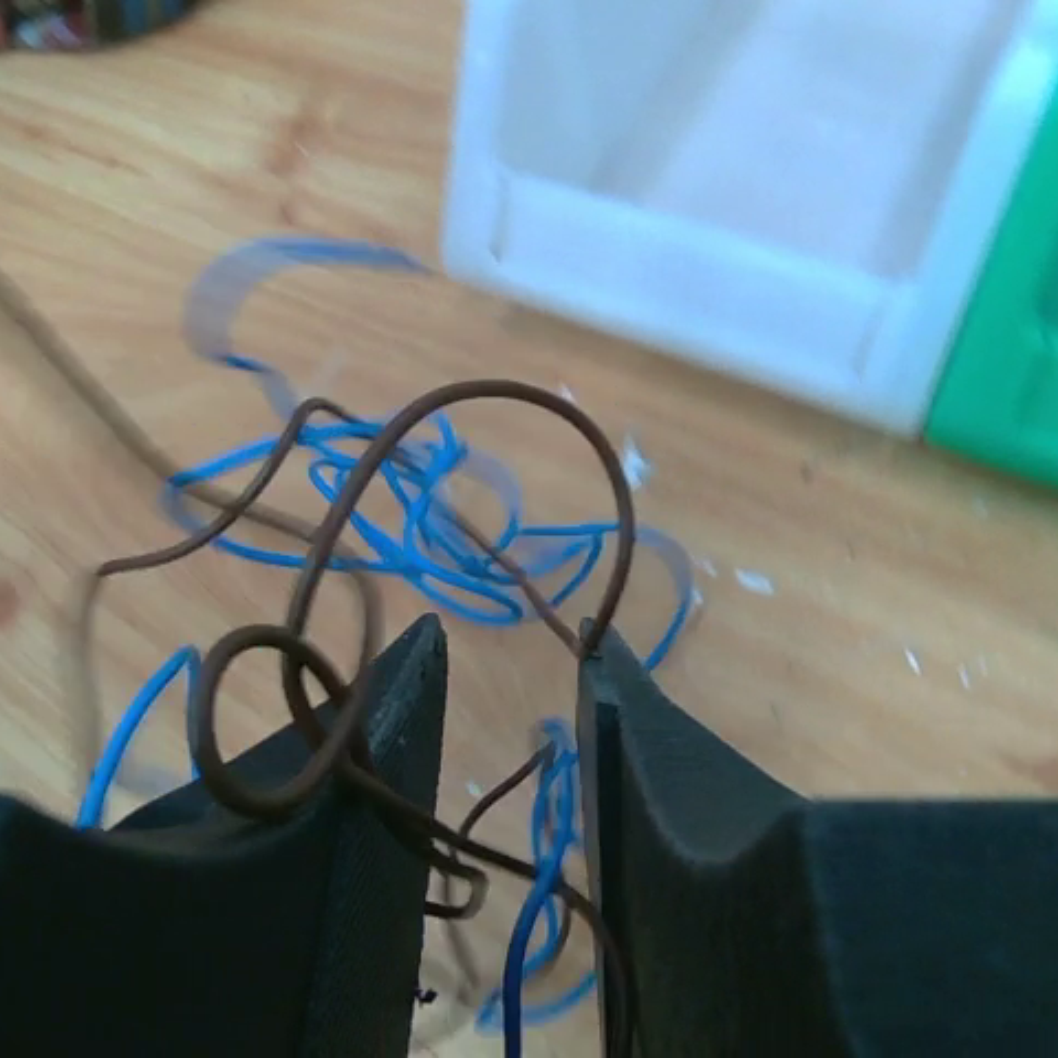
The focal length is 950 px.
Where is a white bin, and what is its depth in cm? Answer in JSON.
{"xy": [739, 159], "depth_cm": 27.0}
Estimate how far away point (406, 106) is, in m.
0.31
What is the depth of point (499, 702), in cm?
21.7
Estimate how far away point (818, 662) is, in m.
0.21
